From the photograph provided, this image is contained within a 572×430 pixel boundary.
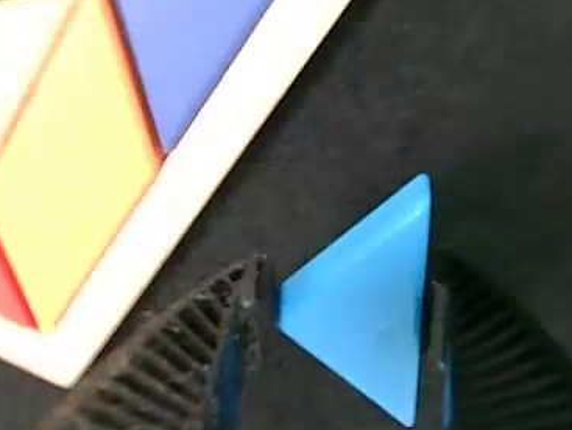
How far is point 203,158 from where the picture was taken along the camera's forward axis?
139mm

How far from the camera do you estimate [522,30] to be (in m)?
0.13

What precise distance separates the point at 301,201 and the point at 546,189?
50 millimetres

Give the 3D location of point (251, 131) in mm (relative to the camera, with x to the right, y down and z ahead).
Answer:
(-7, -16, 135)

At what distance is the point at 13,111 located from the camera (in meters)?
0.14

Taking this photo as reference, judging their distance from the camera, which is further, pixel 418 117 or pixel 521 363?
pixel 418 117

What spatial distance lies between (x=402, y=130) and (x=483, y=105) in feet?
0.05

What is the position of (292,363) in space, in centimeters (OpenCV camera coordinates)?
(0.2, 3.5, 16.9)

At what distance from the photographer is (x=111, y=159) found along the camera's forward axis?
14.0 cm

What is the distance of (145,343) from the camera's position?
0.354ft

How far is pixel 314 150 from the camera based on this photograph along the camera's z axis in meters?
0.14

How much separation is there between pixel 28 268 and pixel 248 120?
0.06m

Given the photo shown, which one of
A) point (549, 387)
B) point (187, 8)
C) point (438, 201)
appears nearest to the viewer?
point (549, 387)

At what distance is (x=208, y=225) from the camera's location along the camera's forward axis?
0.497 ft

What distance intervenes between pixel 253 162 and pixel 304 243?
0.071 feet

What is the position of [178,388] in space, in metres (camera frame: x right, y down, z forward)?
(-0.015, 0.024, 0.100)

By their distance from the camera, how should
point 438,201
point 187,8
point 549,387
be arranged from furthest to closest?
point 438,201 → point 187,8 → point 549,387

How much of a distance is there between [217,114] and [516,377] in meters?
0.07

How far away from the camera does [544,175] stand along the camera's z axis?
14.1cm

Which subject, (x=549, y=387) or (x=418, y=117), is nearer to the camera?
(x=549, y=387)

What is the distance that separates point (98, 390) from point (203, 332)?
0.02 m

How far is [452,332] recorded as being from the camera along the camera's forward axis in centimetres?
10.8
